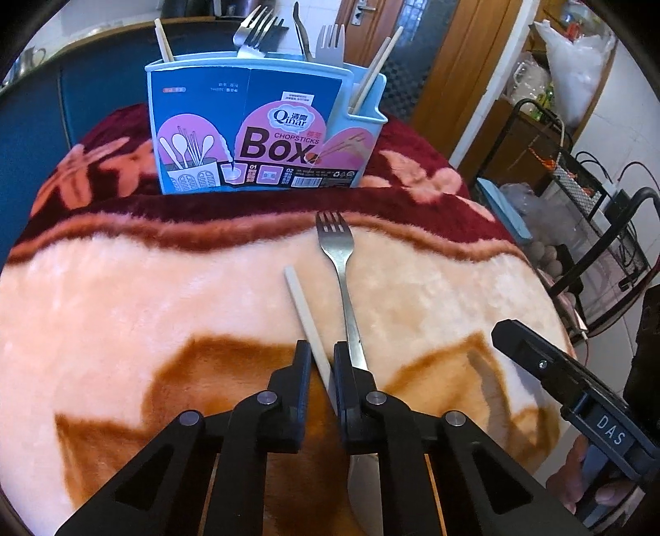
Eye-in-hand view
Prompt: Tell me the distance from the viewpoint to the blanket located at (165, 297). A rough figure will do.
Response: Approx. 13 centimeters

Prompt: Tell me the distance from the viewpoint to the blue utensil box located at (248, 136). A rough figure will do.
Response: Approx. 15 centimeters

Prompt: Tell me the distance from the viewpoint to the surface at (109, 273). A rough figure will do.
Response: Approx. 12 centimeters

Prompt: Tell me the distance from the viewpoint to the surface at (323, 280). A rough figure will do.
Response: Approx. 16 centimeters

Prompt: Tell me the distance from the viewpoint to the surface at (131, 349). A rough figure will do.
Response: Approx. 10 centimeters

